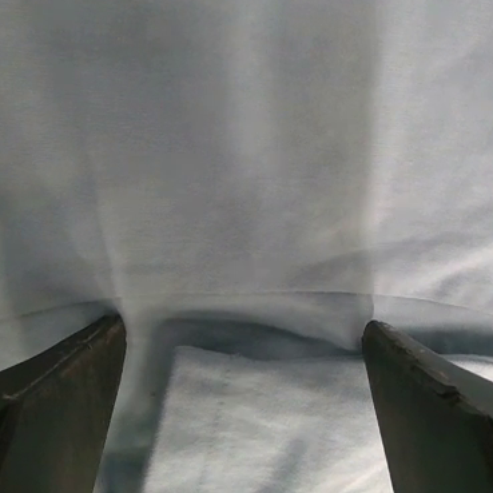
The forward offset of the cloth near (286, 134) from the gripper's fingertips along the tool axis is 0.02 m.
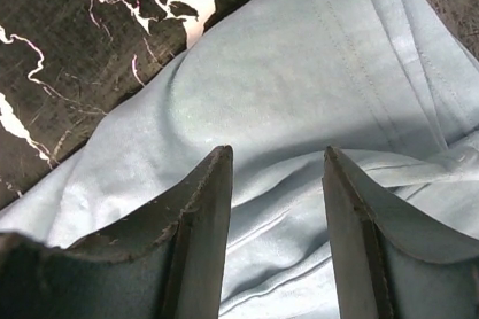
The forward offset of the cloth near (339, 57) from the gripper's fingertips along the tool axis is 0.08 m.
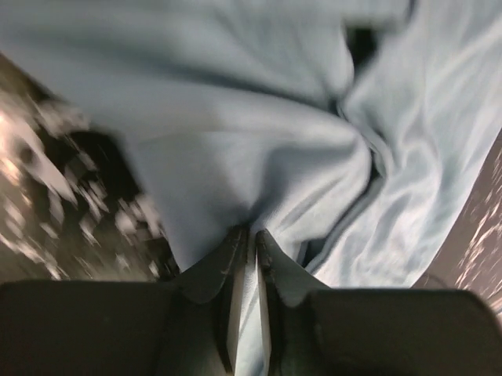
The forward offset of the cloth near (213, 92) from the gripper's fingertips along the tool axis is 0.01 m.
